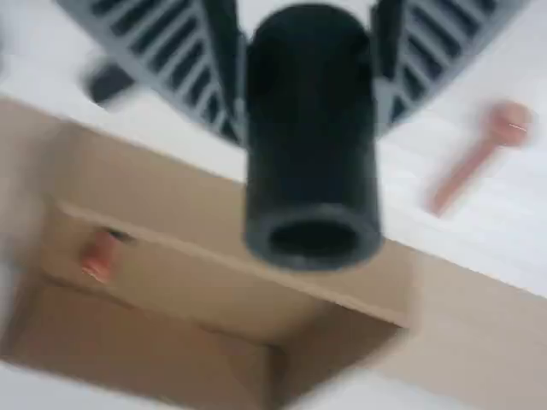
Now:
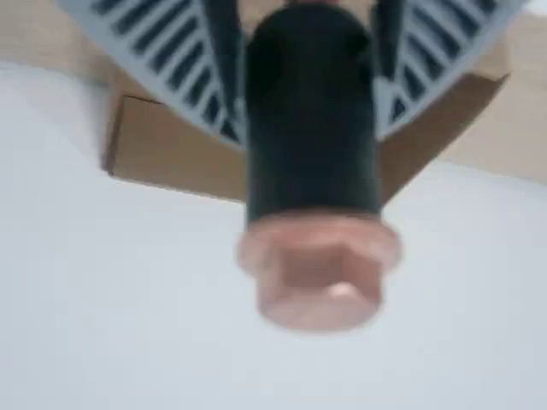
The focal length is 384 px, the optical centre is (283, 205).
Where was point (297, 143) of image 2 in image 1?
moved
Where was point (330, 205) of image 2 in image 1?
moved
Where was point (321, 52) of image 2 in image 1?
moved
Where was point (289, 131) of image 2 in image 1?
moved
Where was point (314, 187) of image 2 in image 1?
moved
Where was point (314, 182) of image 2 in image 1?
moved
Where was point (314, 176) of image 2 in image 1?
moved
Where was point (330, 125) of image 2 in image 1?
moved
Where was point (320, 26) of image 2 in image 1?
moved
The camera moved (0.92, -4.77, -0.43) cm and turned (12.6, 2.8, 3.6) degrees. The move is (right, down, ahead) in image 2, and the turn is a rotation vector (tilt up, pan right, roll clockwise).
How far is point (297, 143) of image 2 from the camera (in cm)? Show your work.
In image 1: it moved, so can't triangulate
Depth by eye ≈ 10.7 cm
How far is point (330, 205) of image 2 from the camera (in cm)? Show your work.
In image 1: it moved, so can't triangulate
Depth by eye ≈ 9.7 cm
